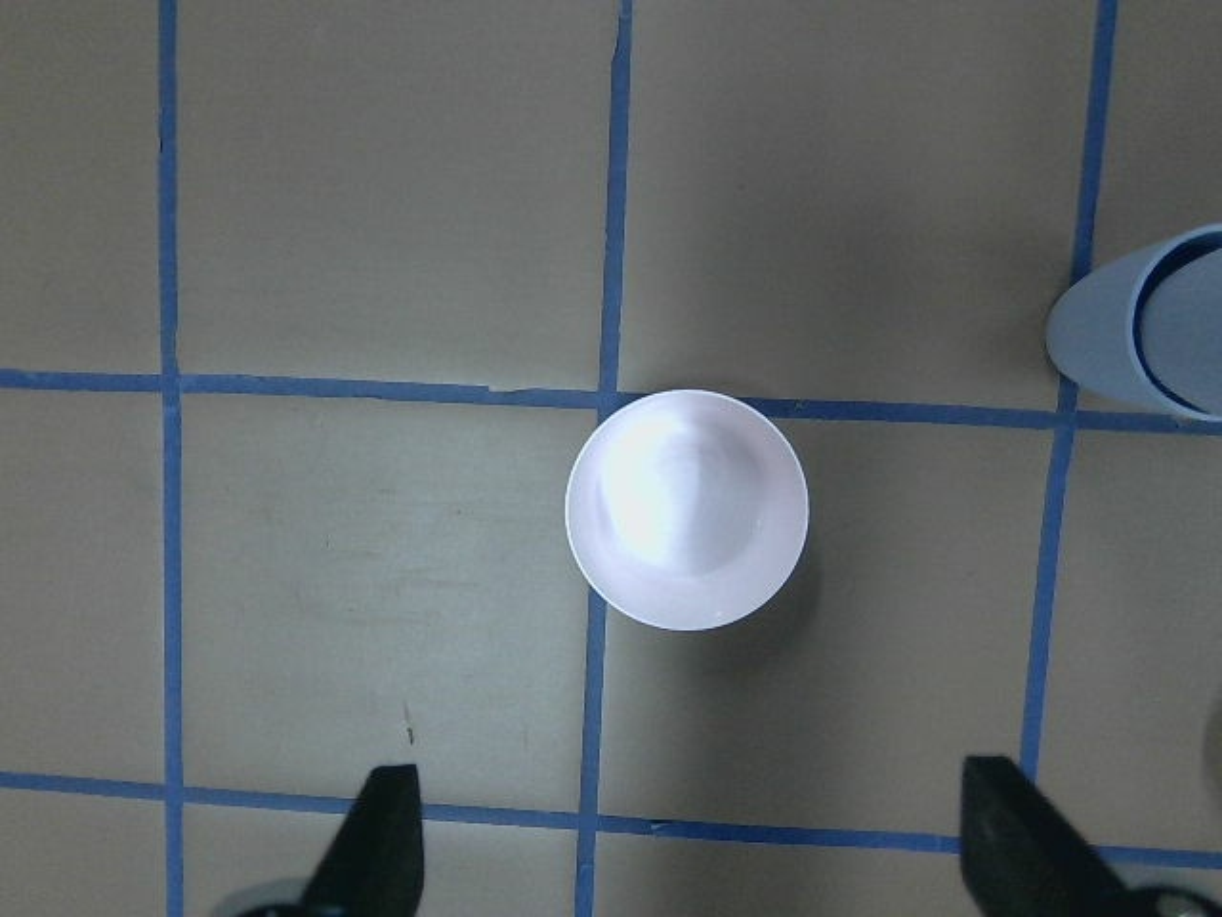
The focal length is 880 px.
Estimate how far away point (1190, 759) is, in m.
0.47
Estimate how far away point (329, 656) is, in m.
0.49
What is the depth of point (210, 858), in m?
0.51
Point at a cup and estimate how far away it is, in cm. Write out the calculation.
Location: (684, 501)
Edge pixels: (602, 595), (772, 424)
Size in pixels = sqrt((772 - 602)^2 + (595 - 424)^2) = 241 px
Real size ≈ 12.1 cm
Distance = focal length * real size / size in pixels = 880 * 12.1 / 241 = 44.2 cm
